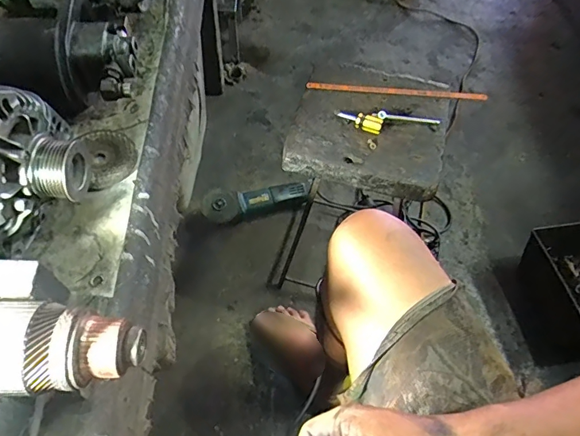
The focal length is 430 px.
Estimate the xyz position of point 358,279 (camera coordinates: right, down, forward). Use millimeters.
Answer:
(82, 73, 520)

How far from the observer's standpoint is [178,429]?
87.6 cm

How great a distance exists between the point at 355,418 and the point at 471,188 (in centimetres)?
103.5

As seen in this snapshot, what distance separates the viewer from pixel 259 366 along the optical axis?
0.974 m

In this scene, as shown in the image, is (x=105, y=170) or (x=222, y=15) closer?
(x=105, y=170)

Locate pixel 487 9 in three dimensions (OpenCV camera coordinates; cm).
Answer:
(73.2, -77.3, 160.9)

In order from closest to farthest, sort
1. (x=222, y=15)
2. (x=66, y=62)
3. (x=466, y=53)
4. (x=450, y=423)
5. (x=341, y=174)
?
(x=450, y=423)
(x=66, y=62)
(x=341, y=174)
(x=222, y=15)
(x=466, y=53)

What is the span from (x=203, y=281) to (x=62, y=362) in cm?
72.5

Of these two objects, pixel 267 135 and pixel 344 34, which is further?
pixel 344 34

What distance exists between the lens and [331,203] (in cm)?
117.7

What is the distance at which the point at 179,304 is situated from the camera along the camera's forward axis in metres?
1.011

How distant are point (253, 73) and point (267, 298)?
0.796m

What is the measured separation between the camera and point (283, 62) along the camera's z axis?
1460 mm

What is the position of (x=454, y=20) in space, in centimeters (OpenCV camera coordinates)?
(61.4, -73.4, 161.7)

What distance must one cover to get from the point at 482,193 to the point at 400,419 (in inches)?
40.49

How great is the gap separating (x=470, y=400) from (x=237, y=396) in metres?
0.591

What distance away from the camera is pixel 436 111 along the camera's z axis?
717mm

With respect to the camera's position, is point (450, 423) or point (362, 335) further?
point (362, 335)

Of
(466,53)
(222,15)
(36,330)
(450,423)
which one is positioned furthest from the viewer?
(466,53)

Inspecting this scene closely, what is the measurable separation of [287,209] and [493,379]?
0.760m

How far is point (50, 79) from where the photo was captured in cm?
52.2

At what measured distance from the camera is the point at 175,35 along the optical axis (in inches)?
28.12

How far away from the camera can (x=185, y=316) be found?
1.004 metres
